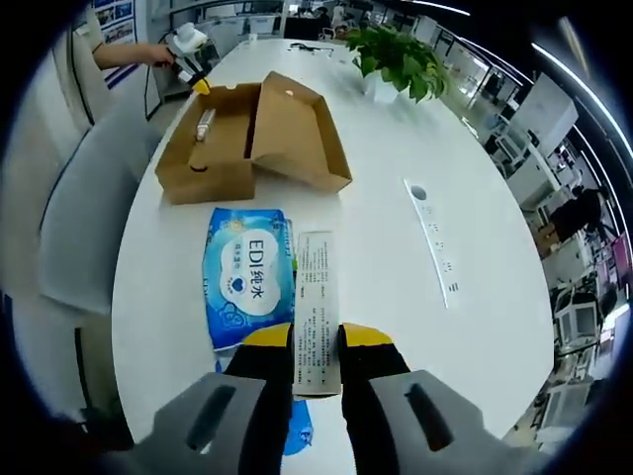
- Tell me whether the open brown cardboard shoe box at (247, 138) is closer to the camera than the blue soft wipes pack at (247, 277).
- no
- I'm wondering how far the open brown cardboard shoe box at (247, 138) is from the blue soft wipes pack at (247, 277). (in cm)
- It's about 31.5 cm.
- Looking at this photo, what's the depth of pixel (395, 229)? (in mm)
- 352 mm.
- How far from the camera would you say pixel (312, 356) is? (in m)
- Around 0.097 m.
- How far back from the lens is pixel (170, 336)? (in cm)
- That's 20.9 cm.
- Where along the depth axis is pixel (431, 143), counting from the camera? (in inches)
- About 21.1 in from the camera.
